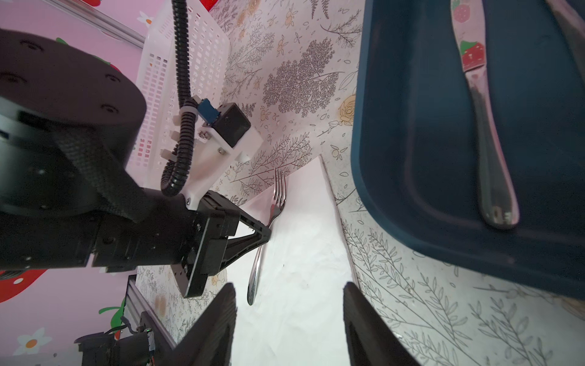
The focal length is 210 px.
Where should a robot be, right or left of the tray at pixel 413,145, to pull it away from the side edge of the picture it's nearest? left
Dragging the mouse pointer from the fork at pixel 279,196 to the knife at pixel 496,195 in this image, which way would it move, left or right? right
Moving the knife at pixel 496,195 and the fork at pixel 279,196 only sideways so that one eclipses the other as seen from the camera, which gets eclipsed, the fork at pixel 279,196 or the knife at pixel 496,195? the fork
If the fork at pixel 279,196 were packed so it is in the same image column as the knife at pixel 496,195, would that mean pushing it right? yes
